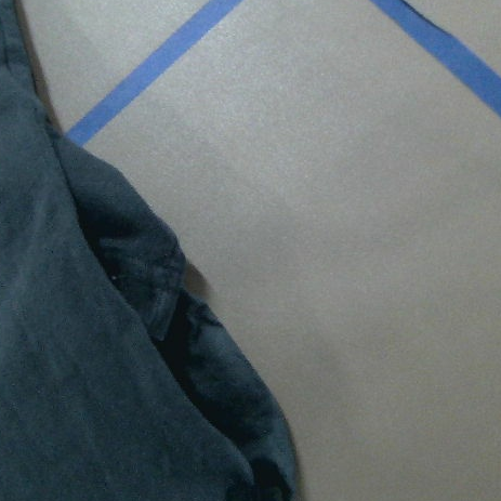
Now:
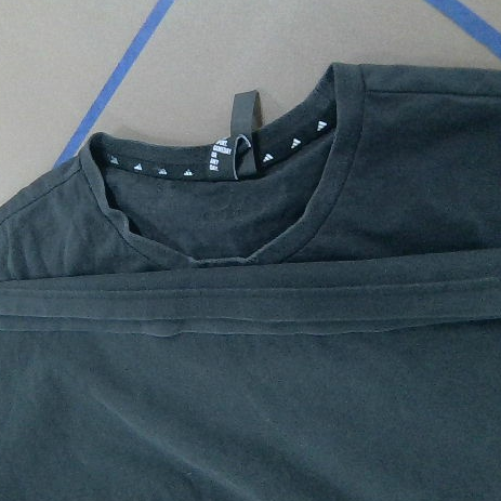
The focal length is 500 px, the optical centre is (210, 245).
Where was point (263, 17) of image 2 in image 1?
[280, 155]
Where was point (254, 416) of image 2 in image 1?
out of view
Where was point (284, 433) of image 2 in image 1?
out of view
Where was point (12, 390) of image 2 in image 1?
out of view
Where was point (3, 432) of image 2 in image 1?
out of view
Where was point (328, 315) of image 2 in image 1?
out of view
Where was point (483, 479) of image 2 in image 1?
out of view
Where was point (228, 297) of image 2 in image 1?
out of view
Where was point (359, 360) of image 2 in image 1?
out of view
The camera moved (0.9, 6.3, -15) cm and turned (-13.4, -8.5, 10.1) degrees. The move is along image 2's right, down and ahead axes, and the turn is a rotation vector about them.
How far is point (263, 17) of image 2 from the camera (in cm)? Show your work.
In image 1: (280, 155)
Lens distortion: small
Without the rotation = (280, 155) rotated by (13.4, 8.5, -10.1) degrees = (336, 2)
Parallax in x = 336 - 263 = 73 px
Pixels from centre = 336 - 210 = 126 px
Depth = (focal length * move right - pixels from centre * move ahead) / parallax = (500 * 0.9 - 126 * (-15)) / 73 = (450 - (-1890)) / 73 = 2340 / 73 = 32.1 cm
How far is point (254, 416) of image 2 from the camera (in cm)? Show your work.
In image 1: out of view, so can't triangulate
Depth ≈ 34.4 cm
